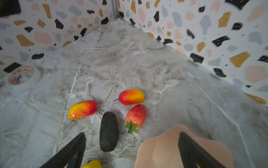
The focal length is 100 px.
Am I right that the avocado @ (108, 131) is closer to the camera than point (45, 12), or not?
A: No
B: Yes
B
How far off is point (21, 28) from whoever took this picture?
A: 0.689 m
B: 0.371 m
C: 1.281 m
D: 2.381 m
B
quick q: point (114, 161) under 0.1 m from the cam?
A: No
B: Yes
A
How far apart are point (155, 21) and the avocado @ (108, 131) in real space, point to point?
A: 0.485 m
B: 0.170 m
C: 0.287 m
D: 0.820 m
A
